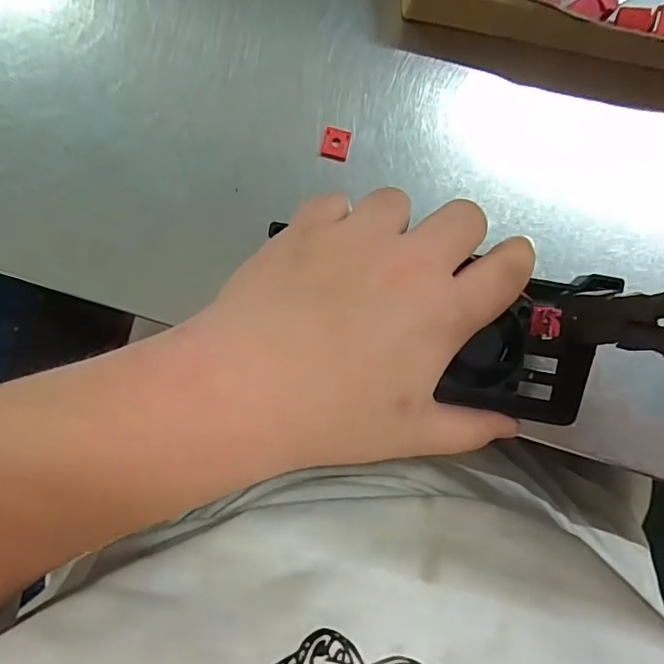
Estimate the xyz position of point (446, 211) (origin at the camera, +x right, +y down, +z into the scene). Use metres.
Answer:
(0.044, -0.047, 0.207)

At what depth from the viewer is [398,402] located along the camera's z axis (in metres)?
0.194

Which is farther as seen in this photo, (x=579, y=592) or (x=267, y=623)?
(x=579, y=592)

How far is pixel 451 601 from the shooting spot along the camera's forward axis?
0.234 m

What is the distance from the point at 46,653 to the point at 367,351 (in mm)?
152

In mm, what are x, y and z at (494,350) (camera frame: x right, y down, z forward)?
(69, 8, 227)

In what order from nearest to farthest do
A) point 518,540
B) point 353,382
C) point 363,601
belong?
point 353,382, point 363,601, point 518,540

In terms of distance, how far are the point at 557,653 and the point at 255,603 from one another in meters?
0.122

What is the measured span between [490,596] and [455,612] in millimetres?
18

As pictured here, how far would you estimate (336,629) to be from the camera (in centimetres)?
21.3

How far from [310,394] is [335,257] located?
0.161ft

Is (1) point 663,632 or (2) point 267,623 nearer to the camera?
(2) point 267,623

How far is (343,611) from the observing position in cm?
22.1

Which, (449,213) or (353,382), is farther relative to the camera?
(449,213)

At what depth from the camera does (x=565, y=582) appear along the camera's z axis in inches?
9.62

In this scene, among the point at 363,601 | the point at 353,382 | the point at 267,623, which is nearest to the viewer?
the point at 353,382

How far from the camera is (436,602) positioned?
23.3cm

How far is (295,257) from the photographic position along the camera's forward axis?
7.61 inches

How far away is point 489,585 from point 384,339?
0.135 metres

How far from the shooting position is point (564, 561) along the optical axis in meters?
0.255

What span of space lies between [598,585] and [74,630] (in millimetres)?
225

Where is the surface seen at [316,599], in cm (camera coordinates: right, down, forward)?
(-0.6, 11.0, 22.1)

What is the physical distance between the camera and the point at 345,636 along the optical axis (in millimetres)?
212
